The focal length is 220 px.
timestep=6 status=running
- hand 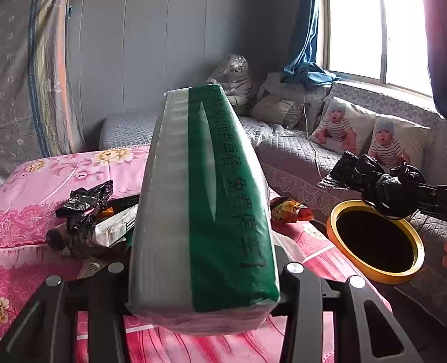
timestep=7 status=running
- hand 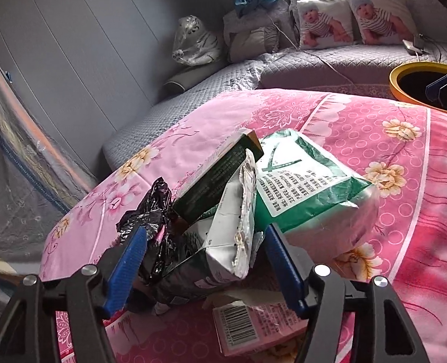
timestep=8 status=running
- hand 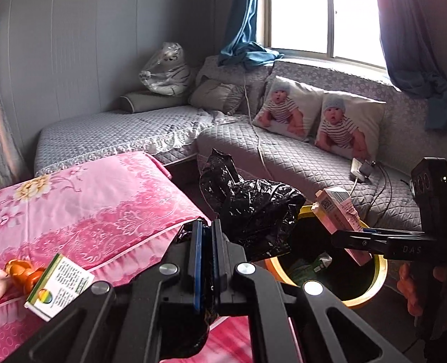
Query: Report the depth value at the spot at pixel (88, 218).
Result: 37.2cm
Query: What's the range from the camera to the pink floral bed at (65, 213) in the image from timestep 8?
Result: 37.6cm
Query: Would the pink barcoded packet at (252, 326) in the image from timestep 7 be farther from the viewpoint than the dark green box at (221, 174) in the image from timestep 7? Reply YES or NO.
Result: NO
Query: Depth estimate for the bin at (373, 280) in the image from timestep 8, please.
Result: 31.7cm
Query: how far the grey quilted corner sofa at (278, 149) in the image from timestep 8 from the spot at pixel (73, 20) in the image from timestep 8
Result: 187.7cm
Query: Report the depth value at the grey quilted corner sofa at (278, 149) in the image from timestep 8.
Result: 104.5cm
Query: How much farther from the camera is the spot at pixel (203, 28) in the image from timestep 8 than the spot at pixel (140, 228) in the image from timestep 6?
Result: 192.9cm
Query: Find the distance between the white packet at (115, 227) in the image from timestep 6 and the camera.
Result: 20.1cm
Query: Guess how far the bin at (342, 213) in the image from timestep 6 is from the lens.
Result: 48.5cm
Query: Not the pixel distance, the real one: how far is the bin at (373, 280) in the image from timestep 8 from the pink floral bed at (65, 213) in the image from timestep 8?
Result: 64.7cm
